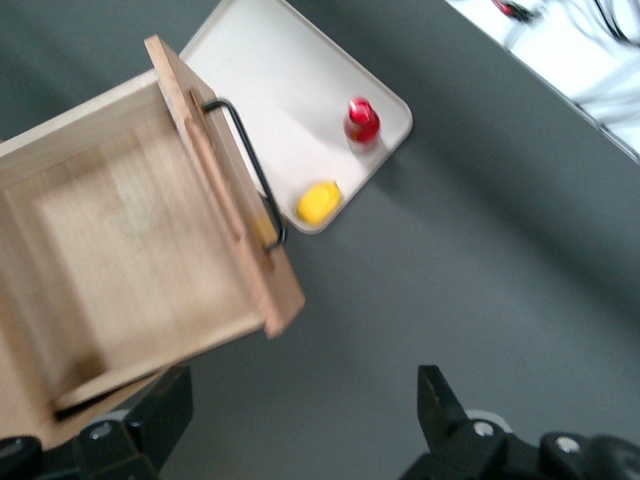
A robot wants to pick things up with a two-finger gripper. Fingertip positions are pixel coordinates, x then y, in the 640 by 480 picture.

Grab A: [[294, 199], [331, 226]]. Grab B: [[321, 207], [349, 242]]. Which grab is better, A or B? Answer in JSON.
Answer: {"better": "A", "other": "finger_hits_object"}

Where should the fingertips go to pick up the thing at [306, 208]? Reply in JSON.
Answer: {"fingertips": [[305, 187], [337, 219]]}

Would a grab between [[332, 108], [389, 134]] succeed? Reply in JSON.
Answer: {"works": true}

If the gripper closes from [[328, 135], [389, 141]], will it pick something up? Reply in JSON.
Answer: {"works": false, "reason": "slips"}

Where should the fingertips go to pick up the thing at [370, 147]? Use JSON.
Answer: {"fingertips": [[339, 121], [381, 122]]}

